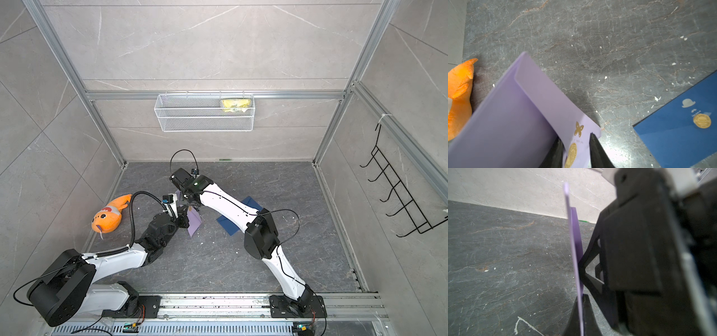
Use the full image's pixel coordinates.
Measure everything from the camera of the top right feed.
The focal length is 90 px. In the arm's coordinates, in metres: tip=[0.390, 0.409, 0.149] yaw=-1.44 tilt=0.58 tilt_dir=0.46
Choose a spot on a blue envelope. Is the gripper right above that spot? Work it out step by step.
Blue envelope: pixel (681, 123)
Going straight down, the gripper lands at: (589, 112)
Gap right in the picture: about 0.181 m
Gap up in the picture: about -0.014 m
Picture right, in the arm's axes = (cos(yaw), sin(yaw)) = (cos(-1.44), sin(-1.44)) = (0.130, -0.991)
Picture up, in the arm's axes = (-sin(yaw), cos(yaw)) = (0.991, 0.130)
Move = gap right * picture right + gap up * picture up = 0.181 * (0.130, -0.991) + (-0.014) * (0.991, 0.130) = (0.010, -0.181) m
Target = tip + move = (0.390, 0.409) + (0.010, -0.181) = (0.400, 0.228) m
Length of the move = sqrt(0.010^2 + (-0.181)^2) = 0.181 m
Lined up (within 0.02 m)? 0.181 >= 0.02, so no
